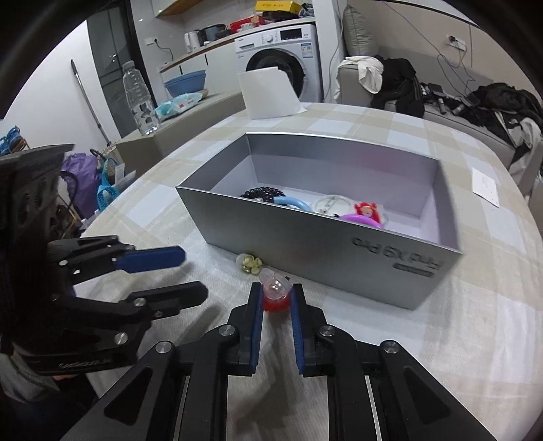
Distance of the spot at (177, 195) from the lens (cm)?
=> Roughly 25.2 cm from the viewpoint.
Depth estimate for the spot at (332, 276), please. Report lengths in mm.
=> It's about 128 mm away.
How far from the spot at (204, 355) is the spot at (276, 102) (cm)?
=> Roughly 47.3 cm.
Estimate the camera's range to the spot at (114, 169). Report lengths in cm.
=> The spot at (114, 169) sits about 33.1 cm away.
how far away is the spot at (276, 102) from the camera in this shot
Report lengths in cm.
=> That's 39.4 cm.
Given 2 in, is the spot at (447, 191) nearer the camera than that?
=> no
